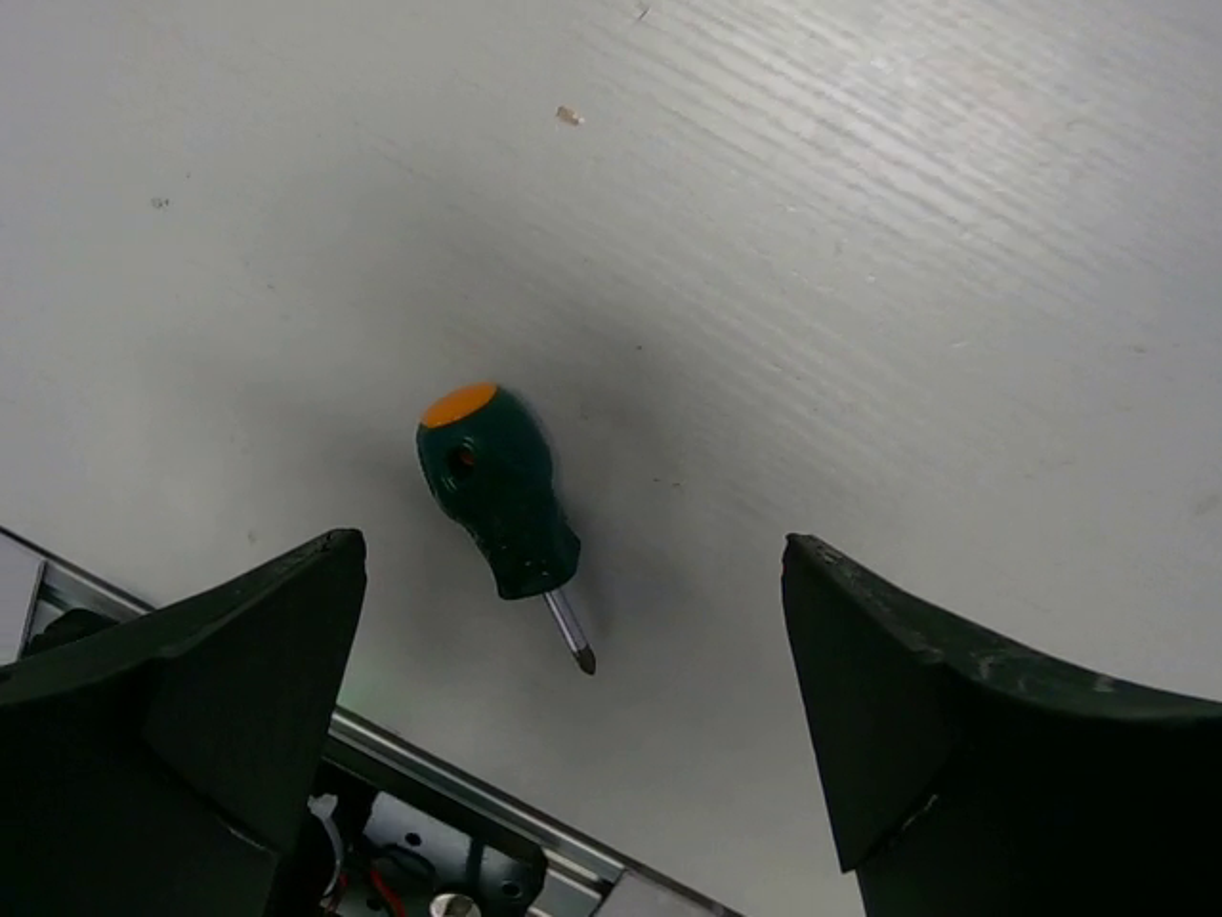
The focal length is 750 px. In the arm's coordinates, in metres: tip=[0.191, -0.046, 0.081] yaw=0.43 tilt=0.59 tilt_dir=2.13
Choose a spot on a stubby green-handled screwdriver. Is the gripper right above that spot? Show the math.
Stubby green-handled screwdriver: at (485, 459)
Going straight down, the gripper lands at: (602, 447)
Error right in the image ~ -0.027 m
Error up in the image ~ 0.005 m
Image right, in the arm's axes = (cos(yaw), sin(yaw)) = (cos(0.43), sin(0.43)) = (0.909, 0.417)
Image up, in the arm's axes = (-sin(yaw), cos(yaw)) = (-0.417, 0.909)
Move = error right * image right + error up * image up = -0.027 * (0.909, 0.417) + 0.005 * (-0.417, 0.909) = (-0.027, -0.007) m
Target = tip + move = (0.191, -0.046) + (-0.027, -0.007) = (0.164, -0.053) m
Distance to move = sqrt((-0.027)**2 + (-0.007)**2) = 0.028 m
Lined up (within 0.02 m)? 0.028 >= 0.02, so no
